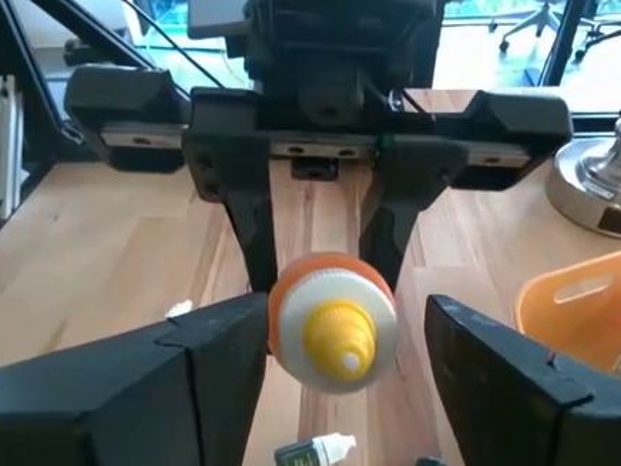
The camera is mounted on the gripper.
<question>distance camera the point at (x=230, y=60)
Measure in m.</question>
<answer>It's about 0.785 m away.</answer>
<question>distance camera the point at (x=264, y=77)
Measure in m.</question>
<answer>It's about 0.169 m away.</answer>
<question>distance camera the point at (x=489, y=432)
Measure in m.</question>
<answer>It's about 0.076 m away.</answer>
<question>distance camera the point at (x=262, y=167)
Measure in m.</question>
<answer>It's about 0.161 m away.</answer>
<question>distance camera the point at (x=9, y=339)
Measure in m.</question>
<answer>It's about 0.357 m away.</answer>
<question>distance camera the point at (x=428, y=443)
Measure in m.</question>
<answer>It's about 0.286 m away.</answer>
